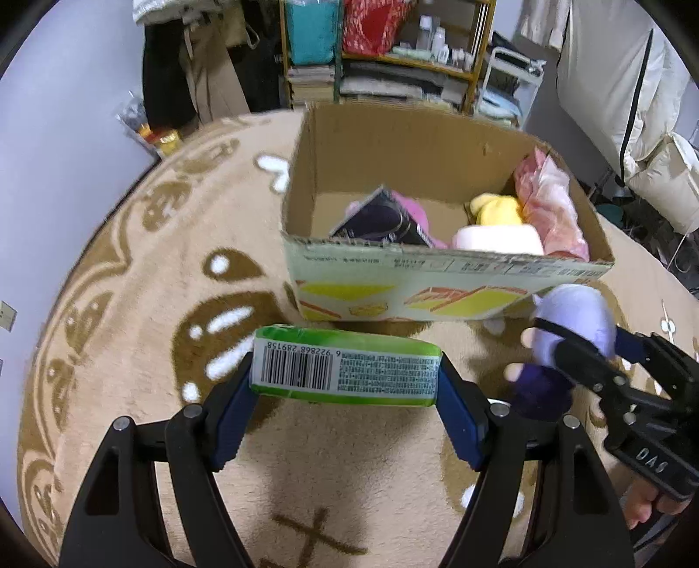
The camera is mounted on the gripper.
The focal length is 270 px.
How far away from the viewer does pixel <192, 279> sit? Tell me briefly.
Depth: 8.7 in.
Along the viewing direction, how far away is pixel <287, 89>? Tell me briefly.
31.6 in, roughly.
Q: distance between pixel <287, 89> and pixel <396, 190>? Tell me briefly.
Straight line: 34.5 in.
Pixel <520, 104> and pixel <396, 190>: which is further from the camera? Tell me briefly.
pixel <520, 104>
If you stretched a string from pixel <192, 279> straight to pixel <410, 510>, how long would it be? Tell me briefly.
About 10.6 in, straight-line.
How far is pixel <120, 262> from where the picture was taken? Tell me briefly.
About 9.7 in from the camera.
